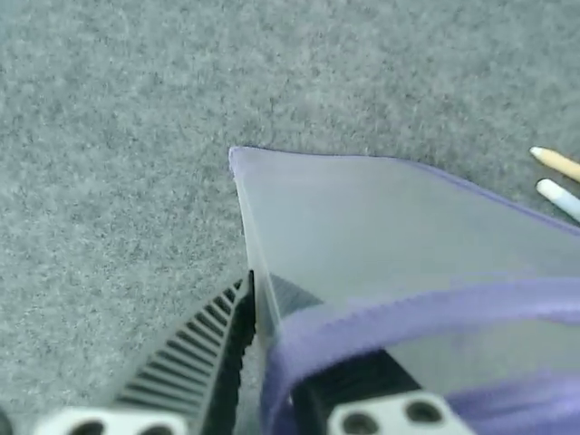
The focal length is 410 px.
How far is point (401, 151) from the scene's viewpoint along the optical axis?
0.300 meters

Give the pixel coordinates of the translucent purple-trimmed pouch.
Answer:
(381,236)

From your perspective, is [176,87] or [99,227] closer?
[99,227]

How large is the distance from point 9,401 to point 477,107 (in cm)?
37.4

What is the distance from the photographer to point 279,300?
11.4 centimetres

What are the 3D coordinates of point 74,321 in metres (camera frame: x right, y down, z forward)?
(-0.134, 0.065, 0.257)

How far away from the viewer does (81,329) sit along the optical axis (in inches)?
10.10

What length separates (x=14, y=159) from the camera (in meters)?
0.266

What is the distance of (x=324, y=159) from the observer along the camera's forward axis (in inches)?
11.36

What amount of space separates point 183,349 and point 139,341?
0.186 m

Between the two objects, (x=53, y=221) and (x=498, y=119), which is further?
(x=498, y=119)

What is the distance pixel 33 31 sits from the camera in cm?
28.2

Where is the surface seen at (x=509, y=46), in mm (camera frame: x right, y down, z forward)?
(175, -135, 325)

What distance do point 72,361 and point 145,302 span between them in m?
0.055

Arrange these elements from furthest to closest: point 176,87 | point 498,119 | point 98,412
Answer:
point 498,119 → point 176,87 → point 98,412

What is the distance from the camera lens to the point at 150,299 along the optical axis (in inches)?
10.38

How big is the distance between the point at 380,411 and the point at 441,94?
0.289 meters

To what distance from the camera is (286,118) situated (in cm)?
29.3
